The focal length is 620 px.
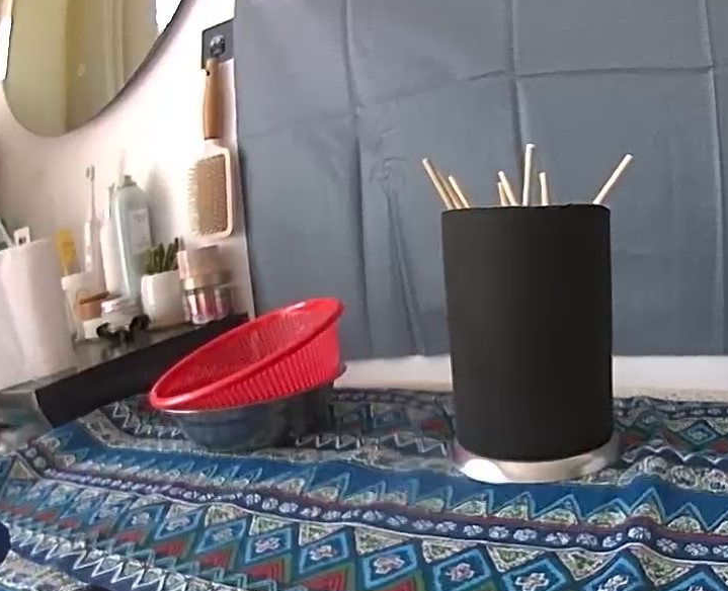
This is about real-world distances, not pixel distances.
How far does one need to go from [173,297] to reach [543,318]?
603mm

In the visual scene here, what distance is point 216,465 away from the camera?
0.46 metres

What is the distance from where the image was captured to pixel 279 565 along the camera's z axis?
0.954ft

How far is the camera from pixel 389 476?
0.39 meters

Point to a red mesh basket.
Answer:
(252, 357)

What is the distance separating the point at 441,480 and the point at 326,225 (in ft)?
1.50

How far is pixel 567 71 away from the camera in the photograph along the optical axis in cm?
60.5

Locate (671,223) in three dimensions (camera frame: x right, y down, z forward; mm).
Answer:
(300, -83, 568)

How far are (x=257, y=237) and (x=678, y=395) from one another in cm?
56.0

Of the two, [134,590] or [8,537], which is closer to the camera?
[8,537]

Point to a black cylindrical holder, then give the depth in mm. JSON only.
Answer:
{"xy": [531, 332], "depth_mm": 351}

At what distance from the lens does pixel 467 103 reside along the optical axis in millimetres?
663

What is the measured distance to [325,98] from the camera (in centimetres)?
75.0

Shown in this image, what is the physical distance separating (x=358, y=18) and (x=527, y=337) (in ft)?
1.75

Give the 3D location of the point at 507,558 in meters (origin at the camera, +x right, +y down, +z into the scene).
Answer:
(0.065, 0.122, 0.266)

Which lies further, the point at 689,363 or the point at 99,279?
the point at 99,279

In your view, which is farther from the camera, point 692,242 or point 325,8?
point 325,8

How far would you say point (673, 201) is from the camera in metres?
0.56

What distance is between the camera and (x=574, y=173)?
0.61 meters
